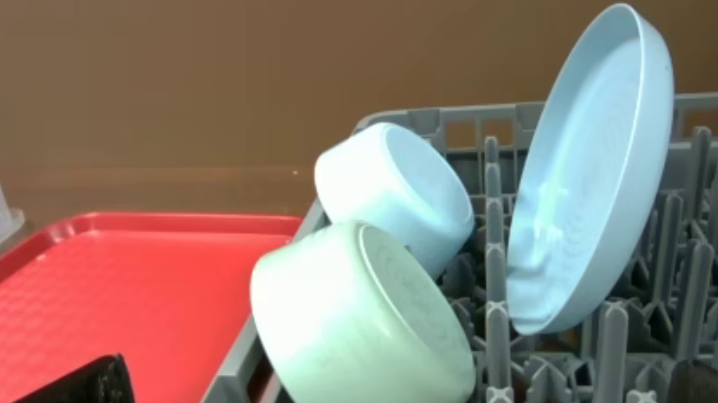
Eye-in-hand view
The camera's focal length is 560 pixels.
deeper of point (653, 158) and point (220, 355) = point (220, 355)
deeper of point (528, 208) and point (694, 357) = point (528, 208)
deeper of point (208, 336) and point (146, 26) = point (146, 26)
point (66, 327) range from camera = 45 centimetres
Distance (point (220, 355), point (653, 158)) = 30 centimetres
